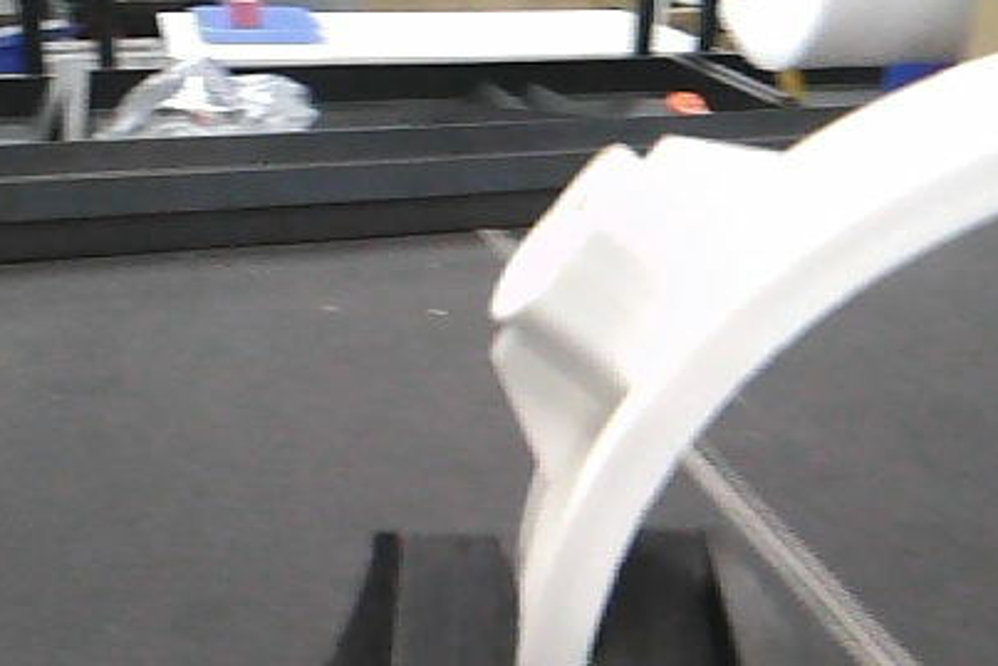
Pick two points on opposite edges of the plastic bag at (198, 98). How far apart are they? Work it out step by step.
True size ≈ 28.2 cm
Edges: (123, 101), (309, 94)
Size in the image = sqrt((309 - 123)^2 + (101 - 94)^2) = 186 px
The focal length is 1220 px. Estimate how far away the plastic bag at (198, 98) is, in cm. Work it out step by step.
Distance = focal length * true size / size in the image = 1220 * 28.2 / 186 = 185.0 cm
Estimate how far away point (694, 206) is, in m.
0.112
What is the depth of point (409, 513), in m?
0.747
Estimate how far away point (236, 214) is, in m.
1.170
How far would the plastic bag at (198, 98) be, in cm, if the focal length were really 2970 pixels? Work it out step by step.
Distance = focal length * true size / size in the image = 2970 * 28.2 / 186 = 450.3 cm
